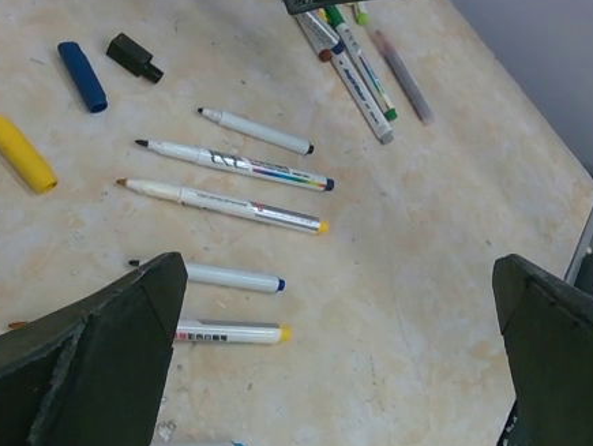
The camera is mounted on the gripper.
Q: Straight-line distance, the surface at column 385, row 295 to the surface at column 180, row 288 (cm)?
A: That's roughly 23.3cm.
Q: The surface at column 240, row 29 is it farther from camera than the surface at column 180, row 288?
A: Yes
Q: How far does the camera sit from the surface at column 161, row 370 (cm)?
A: Estimated at 13.5cm.
